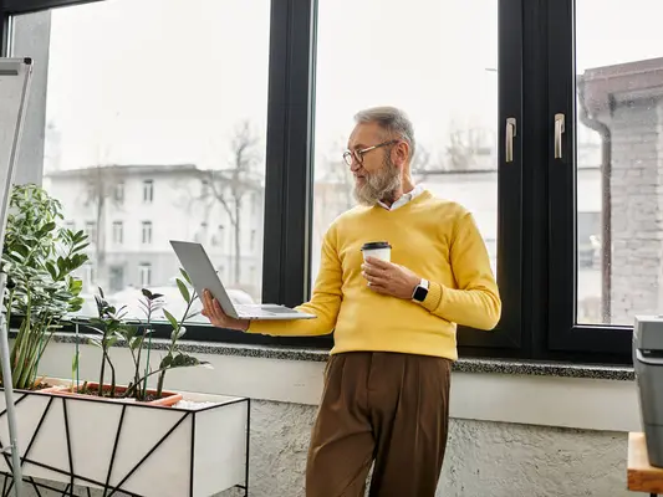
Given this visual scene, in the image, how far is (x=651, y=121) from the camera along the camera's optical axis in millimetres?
2073

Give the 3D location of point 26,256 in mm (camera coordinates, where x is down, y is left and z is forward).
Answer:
(29, 1083, 2563)

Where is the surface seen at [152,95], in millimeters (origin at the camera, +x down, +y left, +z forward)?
(-610, 711, 2860)

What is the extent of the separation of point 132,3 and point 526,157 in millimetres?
1743

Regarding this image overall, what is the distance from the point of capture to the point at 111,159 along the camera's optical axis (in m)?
2.93

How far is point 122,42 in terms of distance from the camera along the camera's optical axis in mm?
2943

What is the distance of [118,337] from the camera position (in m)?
2.37

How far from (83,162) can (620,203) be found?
2076 millimetres

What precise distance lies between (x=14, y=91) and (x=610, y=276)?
195 cm

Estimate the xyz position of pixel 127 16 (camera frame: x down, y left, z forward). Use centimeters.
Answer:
(-95, 83, 294)

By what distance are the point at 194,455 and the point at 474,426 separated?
32.3 inches

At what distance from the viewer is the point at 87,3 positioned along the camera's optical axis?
2996 millimetres

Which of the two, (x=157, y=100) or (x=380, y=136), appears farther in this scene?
(x=157, y=100)

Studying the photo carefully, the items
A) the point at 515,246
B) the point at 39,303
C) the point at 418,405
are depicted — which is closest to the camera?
the point at 418,405

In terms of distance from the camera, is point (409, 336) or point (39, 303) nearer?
point (409, 336)

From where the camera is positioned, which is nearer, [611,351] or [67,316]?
[611,351]

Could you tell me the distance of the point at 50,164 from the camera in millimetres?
3054

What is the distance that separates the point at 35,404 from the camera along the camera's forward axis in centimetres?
233

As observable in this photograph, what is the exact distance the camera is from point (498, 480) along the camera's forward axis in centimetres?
208

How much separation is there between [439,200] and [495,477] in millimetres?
822

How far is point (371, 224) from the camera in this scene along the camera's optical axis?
2023mm

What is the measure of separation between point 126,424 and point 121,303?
31.0 inches

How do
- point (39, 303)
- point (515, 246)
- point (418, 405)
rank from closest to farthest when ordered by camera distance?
1. point (418, 405)
2. point (515, 246)
3. point (39, 303)
